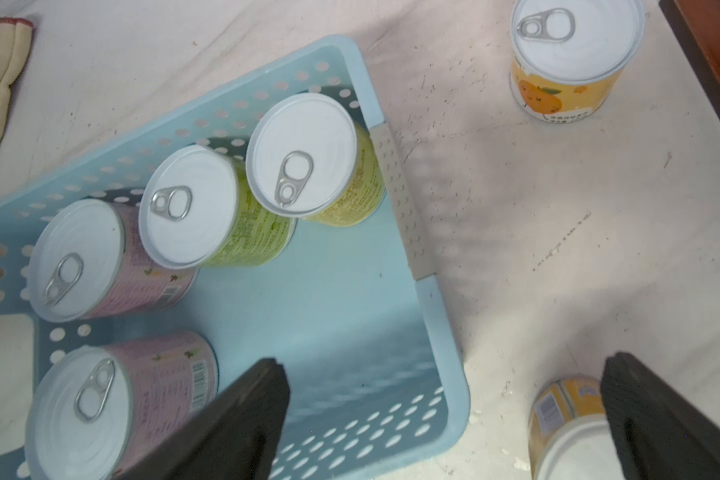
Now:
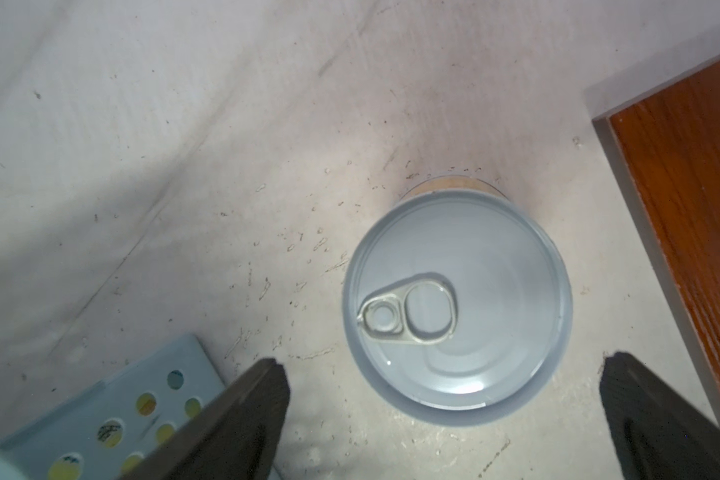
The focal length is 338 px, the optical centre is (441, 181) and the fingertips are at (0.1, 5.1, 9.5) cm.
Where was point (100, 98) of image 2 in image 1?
out of view
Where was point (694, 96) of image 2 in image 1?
out of view
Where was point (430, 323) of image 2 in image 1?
[557, 33]
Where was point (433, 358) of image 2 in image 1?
[557, 51]
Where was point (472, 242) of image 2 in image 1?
out of view
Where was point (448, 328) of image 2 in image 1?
[568, 36]
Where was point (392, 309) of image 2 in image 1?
[537, 24]
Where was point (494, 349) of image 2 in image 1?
[594, 49]
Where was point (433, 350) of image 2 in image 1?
[558, 46]
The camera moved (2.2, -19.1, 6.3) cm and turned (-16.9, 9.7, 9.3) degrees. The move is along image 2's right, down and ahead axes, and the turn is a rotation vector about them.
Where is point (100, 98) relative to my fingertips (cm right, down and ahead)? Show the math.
Same point in image 1: out of view, so can't triangulate
Depth: about 17.1 cm
Right of the camera: about -17.3 cm
Down from the camera: about -3.9 cm
Offset = (right, down, depth) - fingertips = (-17.3, -3.9, 17.1) - (0.1, 5.1, 9.5) = (-17.4, -9.0, 7.6) cm
Between the fingers? no
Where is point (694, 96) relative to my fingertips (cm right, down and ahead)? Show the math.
Same point in image 1: out of view, so can't triangulate
Depth: about 14.7 cm
Right of the camera: about 11.0 cm
Down from the camera: about -3.4 cm
Offset = (right, down, depth) - fingertips = (11.0, -3.4, 14.7) - (0.1, 5.1, 9.5) = (10.9, -8.5, 5.2) cm
Between the fingers? no
